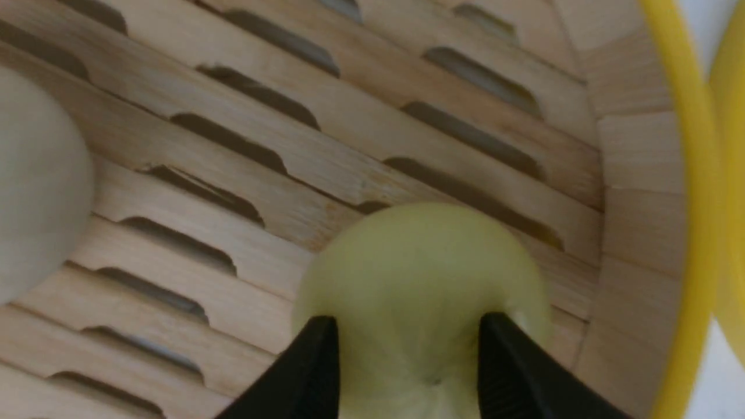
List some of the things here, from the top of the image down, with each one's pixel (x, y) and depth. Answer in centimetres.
bamboo steamer basket: [230, 141], 13.2 cm
white dough ball: [408, 290], 11.2 cm

